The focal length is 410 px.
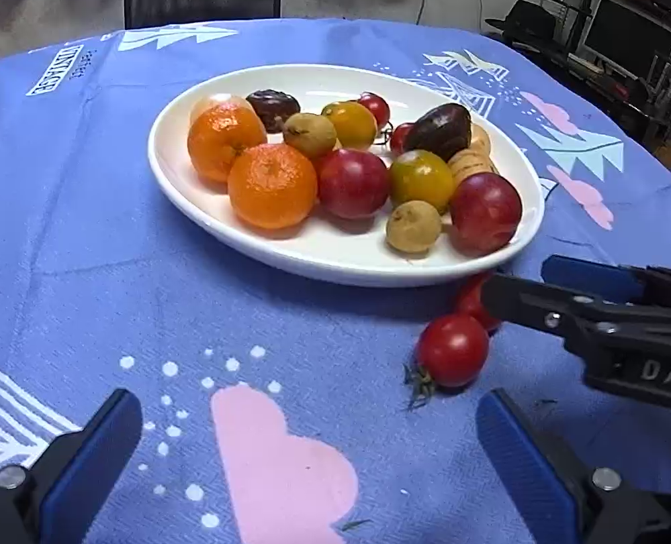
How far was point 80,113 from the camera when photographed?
11.27 inches

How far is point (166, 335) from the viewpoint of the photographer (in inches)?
6.53

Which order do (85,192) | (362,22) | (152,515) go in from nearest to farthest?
(152,515) → (85,192) → (362,22)

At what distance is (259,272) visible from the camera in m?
0.196

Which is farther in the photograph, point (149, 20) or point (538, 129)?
point (149, 20)

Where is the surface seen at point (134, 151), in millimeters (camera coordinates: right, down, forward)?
(-140, -85, 256)

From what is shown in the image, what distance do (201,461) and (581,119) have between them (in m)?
0.528

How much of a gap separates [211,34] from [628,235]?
0.513 m

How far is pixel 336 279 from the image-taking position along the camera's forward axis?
0.568ft

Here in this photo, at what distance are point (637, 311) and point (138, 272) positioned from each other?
0.211 m

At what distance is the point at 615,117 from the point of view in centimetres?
99.6

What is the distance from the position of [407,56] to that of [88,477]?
53.4cm

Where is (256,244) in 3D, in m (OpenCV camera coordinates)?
(-0.031, -0.011, 0.162)

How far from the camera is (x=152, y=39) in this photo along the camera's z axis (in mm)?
423

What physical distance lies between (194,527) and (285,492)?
0.035 metres

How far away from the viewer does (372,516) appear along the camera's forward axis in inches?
5.08

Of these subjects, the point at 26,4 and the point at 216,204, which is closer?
the point at 216,204

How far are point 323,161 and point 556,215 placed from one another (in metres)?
0.185

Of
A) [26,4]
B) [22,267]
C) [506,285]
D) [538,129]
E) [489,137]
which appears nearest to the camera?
[506,285]

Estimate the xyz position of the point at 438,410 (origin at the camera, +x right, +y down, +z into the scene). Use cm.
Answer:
(4.4, 5.8, 16.3)

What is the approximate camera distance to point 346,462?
14.3 centimetres

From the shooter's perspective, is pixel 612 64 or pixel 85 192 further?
pixel 612 64

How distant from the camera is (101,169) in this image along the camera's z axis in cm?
23.8
